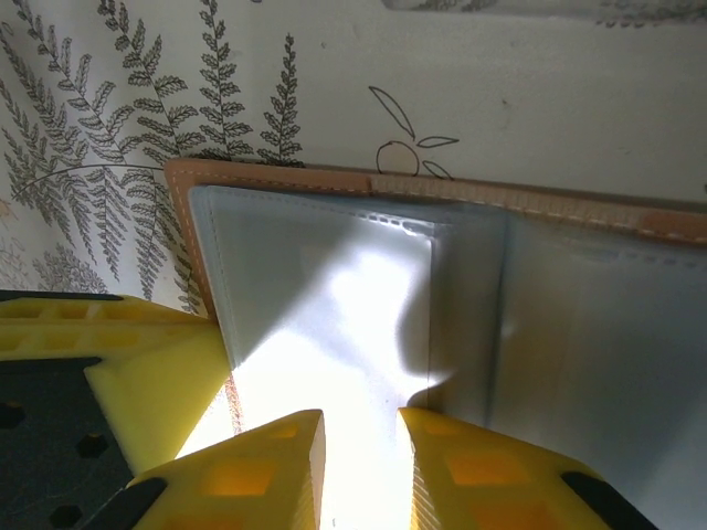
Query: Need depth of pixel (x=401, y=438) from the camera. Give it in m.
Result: About 0.087 m from the camera.
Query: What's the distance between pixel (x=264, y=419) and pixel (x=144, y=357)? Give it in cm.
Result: approx 4.3 cm
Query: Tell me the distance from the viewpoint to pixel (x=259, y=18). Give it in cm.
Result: 8.1 cm.
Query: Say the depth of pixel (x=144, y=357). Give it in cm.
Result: Estimated at 9.9 cm.
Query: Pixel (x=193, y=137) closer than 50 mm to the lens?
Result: No.
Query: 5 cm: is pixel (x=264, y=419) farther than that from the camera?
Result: Yes.
